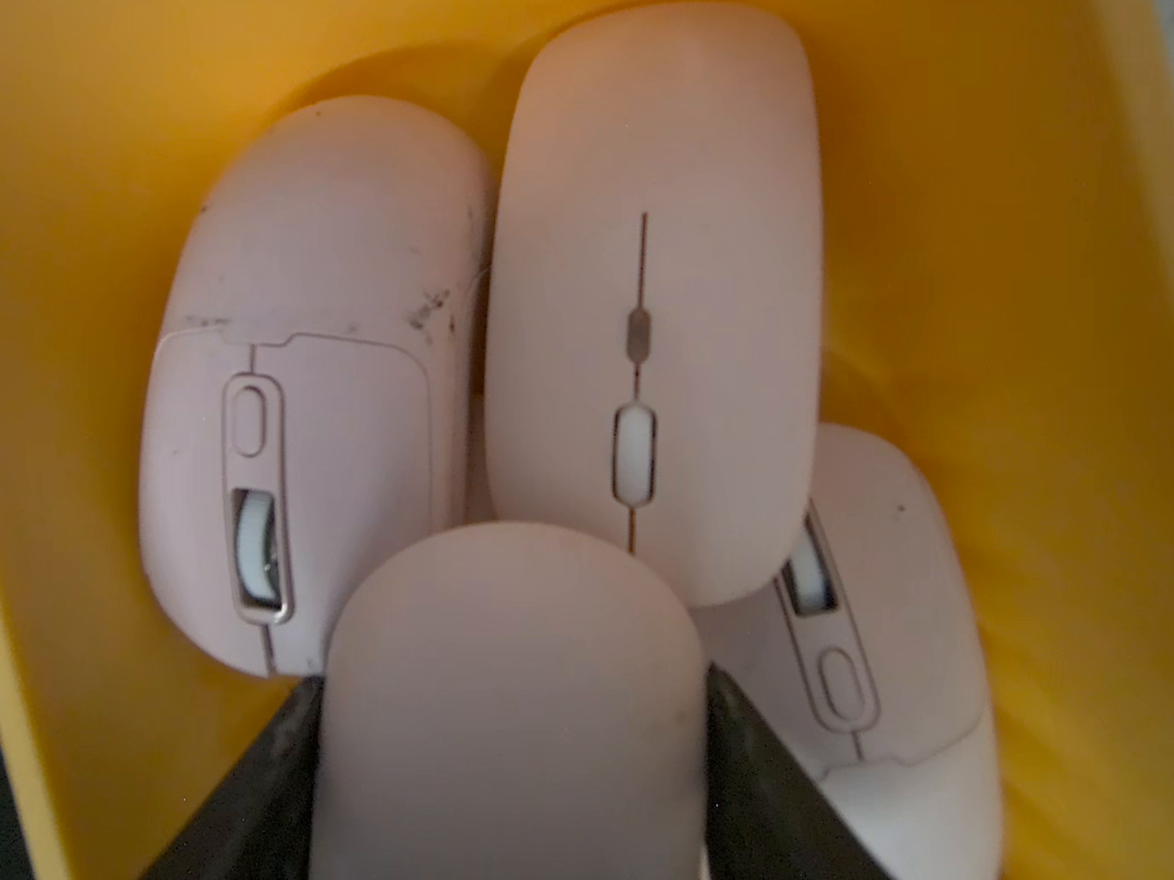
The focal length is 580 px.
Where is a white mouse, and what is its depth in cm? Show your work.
Location: (305, 425)
Endpoints: (151, 372), (466, 399)
Size in the image = sqrt((466 - 151)^2 + (399 - 372)^2) = 316 px
Real size: about 5.4 cm
Depth = focal length * real size / size in the image = 580 * 5.4 / 316 = 9.9 cm
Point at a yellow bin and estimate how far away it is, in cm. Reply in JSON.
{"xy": [173, 1], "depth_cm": 9.0}
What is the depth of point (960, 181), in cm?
8.9
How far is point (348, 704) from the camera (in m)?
0.076
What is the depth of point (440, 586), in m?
0.080
